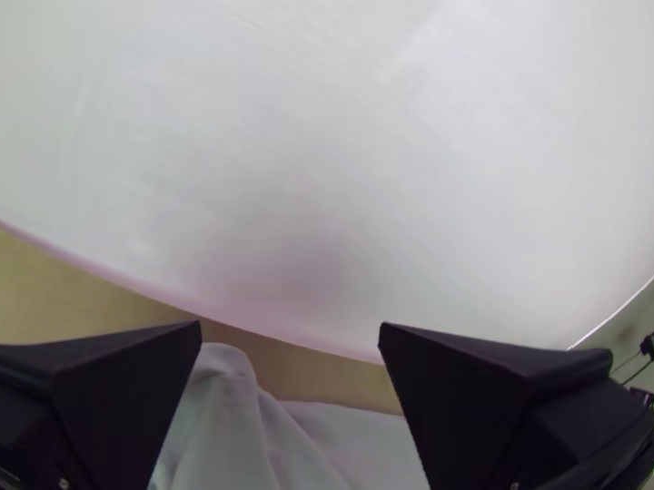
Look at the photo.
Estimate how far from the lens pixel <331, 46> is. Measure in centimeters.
13.4 centimeters
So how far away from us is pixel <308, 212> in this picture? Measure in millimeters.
204 millimeters
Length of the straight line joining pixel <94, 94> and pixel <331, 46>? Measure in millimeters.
127 millimeters
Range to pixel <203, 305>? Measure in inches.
9.4 inches
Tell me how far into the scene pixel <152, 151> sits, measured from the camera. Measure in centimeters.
15.1 centimeters
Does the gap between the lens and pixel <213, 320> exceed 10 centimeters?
yep
